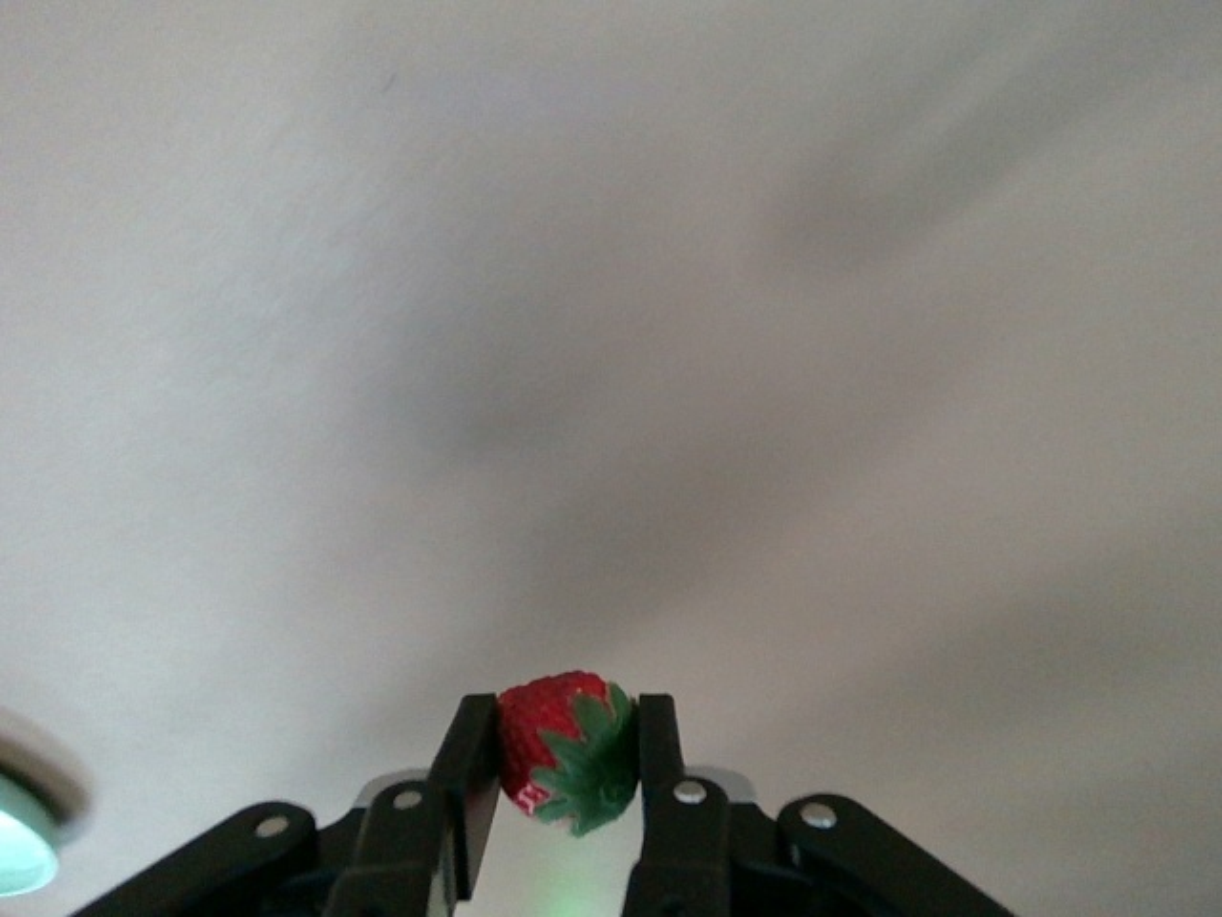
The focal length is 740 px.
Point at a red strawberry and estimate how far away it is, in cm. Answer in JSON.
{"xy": [566, 725], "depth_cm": 14.2}
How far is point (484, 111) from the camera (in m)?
0.23
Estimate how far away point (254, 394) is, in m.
0.29
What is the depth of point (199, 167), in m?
0.24
